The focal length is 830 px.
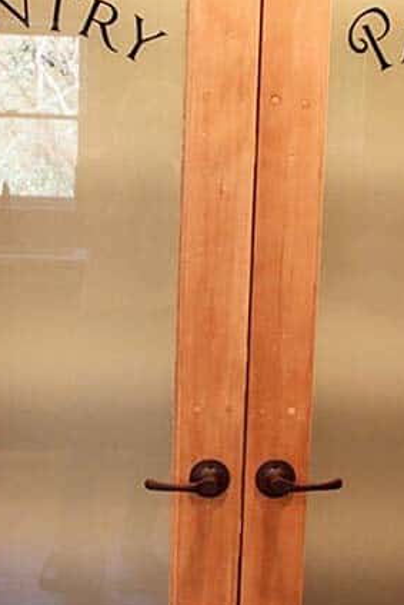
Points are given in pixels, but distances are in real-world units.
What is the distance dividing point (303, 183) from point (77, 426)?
0.59 m

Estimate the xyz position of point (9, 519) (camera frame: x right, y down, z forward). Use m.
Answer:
(-0.35, 0.40, 1.51)

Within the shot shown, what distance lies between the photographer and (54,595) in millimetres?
1530

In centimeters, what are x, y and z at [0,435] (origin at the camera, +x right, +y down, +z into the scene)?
(-36, 24, 149)

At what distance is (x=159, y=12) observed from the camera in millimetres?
1403

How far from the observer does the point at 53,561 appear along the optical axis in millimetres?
1523

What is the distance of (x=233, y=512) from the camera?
148 centimetres

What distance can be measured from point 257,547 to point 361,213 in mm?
629

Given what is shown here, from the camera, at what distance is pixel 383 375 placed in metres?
1.50

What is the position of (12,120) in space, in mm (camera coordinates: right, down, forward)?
(-321, -306, 1430)

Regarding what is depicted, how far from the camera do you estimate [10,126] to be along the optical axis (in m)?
1.43

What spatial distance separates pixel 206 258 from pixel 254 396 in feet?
0.84

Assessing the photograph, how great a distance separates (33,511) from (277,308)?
1.91 feet

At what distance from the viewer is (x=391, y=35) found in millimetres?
1423

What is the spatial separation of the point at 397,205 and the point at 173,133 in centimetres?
41

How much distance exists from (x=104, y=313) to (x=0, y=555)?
0.49 meters

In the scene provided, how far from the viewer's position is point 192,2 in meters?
1.38

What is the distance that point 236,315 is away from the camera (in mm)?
1428
